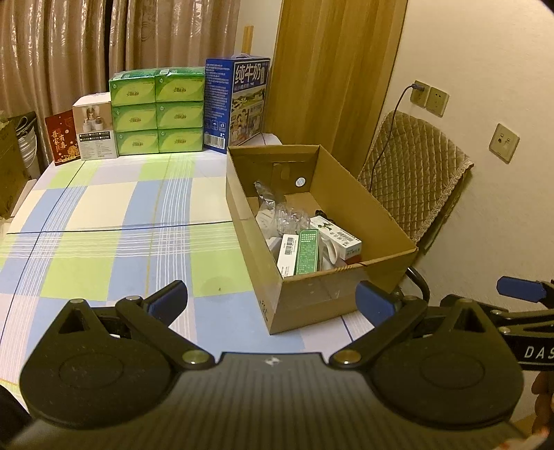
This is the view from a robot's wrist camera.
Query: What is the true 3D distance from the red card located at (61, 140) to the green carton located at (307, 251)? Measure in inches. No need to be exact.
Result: Around 30 in.
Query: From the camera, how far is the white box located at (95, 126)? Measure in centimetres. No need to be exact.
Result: Somewhere near 58 cm.
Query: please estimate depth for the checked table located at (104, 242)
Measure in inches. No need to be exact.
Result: 17 in from the camera.
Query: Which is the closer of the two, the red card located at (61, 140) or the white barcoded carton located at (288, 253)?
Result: Closer: the white barcoded carton
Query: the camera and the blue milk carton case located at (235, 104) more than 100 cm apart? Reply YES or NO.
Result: NO.
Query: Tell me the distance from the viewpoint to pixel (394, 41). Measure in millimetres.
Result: About 763 mm from the camera.
